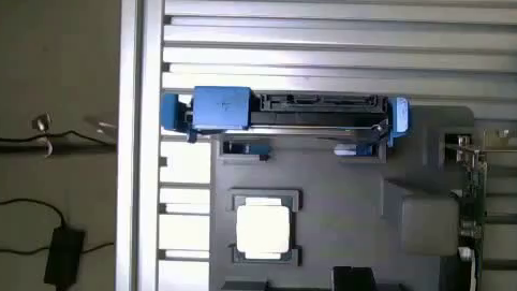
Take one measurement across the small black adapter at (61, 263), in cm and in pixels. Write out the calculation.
Real size ≈ 9.0 cm
Endpoints: (47, 261), (78, 267)
Apparent size = sqrt((78 - 47)^2 + (267 - 261)^2) = 32 px
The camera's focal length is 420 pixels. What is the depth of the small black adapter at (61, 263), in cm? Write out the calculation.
Distance = focal length * real size / apparent size = 420 * 9.0 / 32 = 118.1 cm
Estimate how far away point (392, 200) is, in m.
0.298
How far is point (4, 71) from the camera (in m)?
1.233
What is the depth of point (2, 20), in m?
1.234
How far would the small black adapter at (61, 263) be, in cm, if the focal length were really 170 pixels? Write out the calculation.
Distance = focal length * real size / apparent size = 170 * 9.0 / 32 = 47.8 cm
